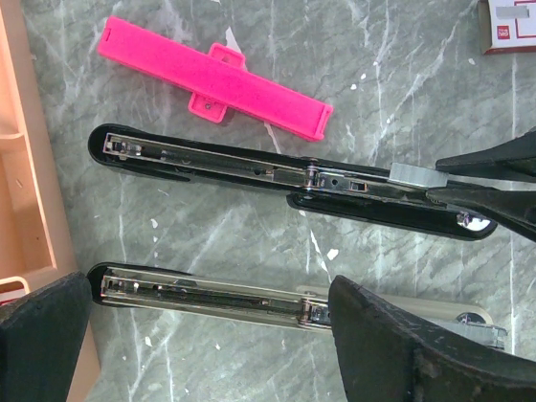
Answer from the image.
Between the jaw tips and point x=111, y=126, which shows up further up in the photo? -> point x=111, y=126
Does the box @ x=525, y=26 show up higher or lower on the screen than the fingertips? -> higher
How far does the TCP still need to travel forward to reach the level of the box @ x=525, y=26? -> approximately 22.4 centimeters
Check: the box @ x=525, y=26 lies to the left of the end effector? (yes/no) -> no
